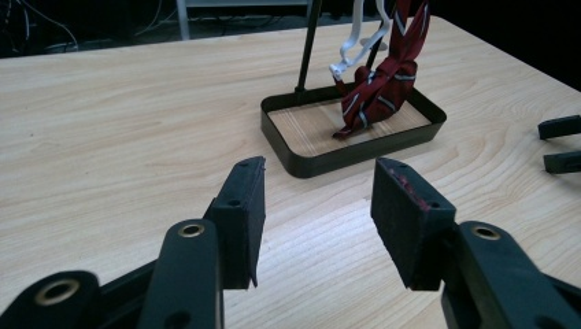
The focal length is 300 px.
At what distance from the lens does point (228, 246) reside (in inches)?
2.99

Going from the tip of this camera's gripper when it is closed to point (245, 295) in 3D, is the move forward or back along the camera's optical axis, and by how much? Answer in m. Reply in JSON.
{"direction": "forward", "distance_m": 0.095}

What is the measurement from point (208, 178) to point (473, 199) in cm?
26.0

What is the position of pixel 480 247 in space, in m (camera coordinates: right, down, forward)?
(0.039, 0.017, 0.061)

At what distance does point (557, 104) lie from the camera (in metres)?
0.45

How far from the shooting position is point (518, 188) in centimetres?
31.4

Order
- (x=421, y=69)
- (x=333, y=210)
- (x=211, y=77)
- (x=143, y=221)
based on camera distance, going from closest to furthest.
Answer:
(x=143, y=221)
(x=333, y=210)
(x=211, y=77)
(x=421, y=69)

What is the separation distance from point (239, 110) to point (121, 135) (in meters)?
0.13

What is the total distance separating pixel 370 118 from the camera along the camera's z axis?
0.29 meters

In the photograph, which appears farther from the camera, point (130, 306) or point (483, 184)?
point (483, 184)

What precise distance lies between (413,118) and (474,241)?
32.8 centimetres

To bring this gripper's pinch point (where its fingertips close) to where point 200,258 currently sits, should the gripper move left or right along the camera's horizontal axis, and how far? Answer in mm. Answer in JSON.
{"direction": "left", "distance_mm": 28}

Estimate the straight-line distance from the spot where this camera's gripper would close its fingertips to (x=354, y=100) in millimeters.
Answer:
166

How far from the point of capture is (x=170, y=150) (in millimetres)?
293

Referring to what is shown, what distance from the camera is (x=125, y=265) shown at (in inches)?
8.36

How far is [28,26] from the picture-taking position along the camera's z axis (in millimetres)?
1334

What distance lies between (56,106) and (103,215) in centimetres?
16.4

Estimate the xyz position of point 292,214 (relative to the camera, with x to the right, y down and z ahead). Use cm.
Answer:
(0.2, 4.3, 25.9)

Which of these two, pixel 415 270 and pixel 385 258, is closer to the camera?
pixel 415 270

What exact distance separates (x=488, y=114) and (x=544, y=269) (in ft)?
0.76

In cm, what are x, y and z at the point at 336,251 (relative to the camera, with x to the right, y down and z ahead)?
(3.7, 7.0, 24.0)

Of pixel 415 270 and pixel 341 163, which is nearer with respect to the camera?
pixel 415 270

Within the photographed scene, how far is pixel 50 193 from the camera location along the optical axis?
243mm

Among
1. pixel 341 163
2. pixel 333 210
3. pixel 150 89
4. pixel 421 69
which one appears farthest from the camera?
pixel 421 69

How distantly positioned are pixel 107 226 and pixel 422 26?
1.051 ft

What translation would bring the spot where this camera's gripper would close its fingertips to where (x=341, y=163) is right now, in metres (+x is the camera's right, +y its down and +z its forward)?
(0.041, -0.009, 0.182)

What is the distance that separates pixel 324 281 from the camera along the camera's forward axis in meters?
0.22
